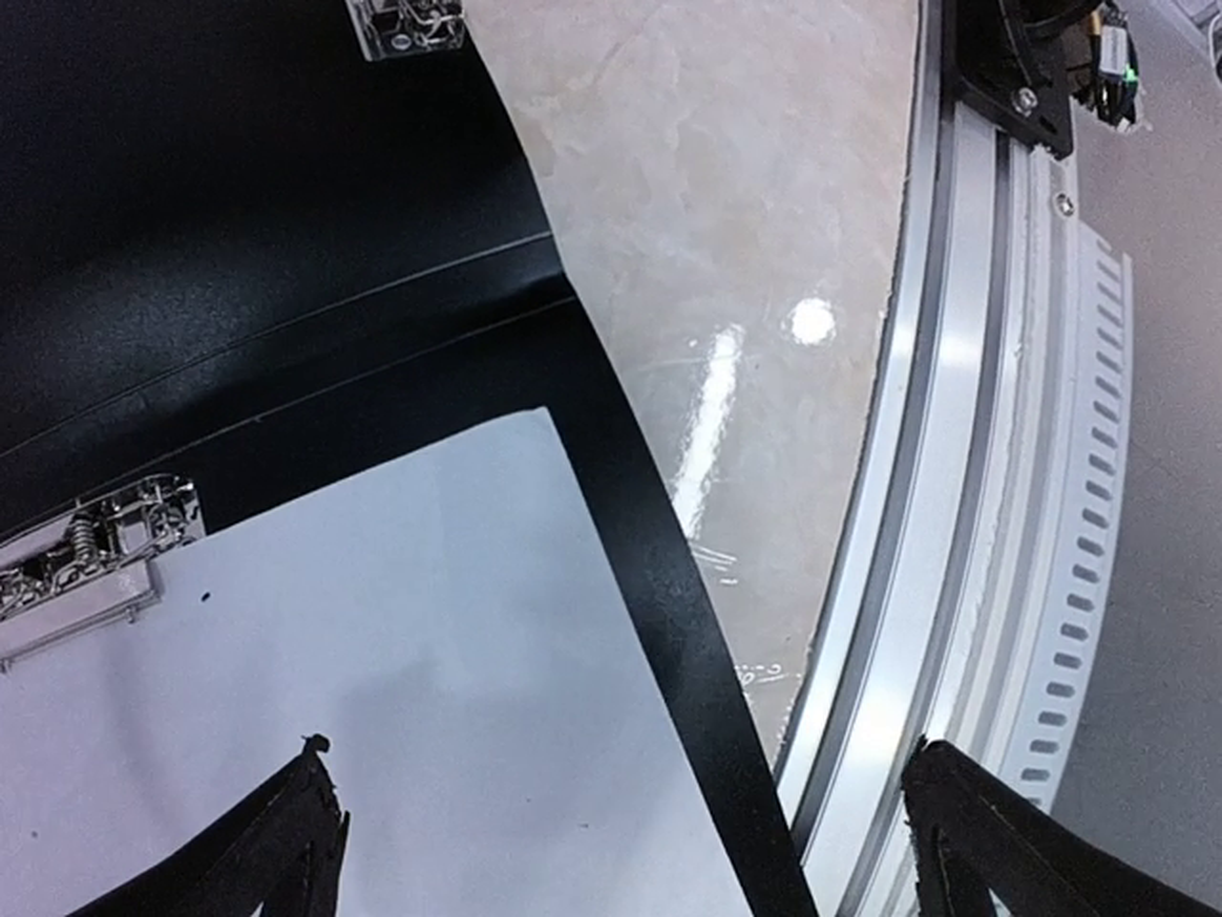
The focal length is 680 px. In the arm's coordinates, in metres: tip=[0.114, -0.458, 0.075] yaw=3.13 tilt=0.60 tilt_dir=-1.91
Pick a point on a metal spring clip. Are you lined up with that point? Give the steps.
Metal spring clip: pixel (98, 556)
Spot straight below the gripper: (559, 692)
Error right in the picture ≈ -0.123 m
Error up in the picture ≈ 0.034 m
Picture right, in the arm's axes = (cos(yaw), sin(yaw)) = (cos(3.13), sin(3.13)) = (-1.000, 0.012)
Picture up, in the arm's axes = (-sin(yaw), cos(yaw)) = (-0.012, -1.000)
Move = error right · picture right + error up · picture up = -0.123 · (-1.000, 0.012) + 0.034 · (-0.012, -1.000) = (0.123, -0.035) m
New position = tip + move = (0.114, -0.458) + (0.123, -0.035) = (0.237, -0.493) m
Length of the move = √(0.123² + (-0.035)²) = 0.128 m
Lined up (within 0.02 m)? 0.128 ≥ 0.02, so no
